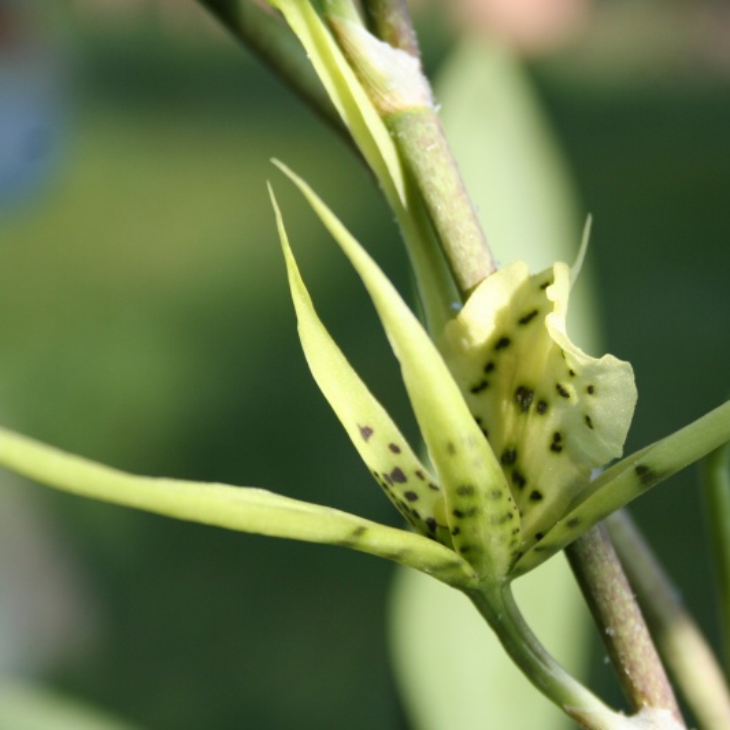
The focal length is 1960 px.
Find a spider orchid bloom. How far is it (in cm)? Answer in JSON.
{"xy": [477, 406], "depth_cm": 19.4}
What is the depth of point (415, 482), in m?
0.19
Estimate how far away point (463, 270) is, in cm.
18.9
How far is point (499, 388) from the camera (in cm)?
19.3
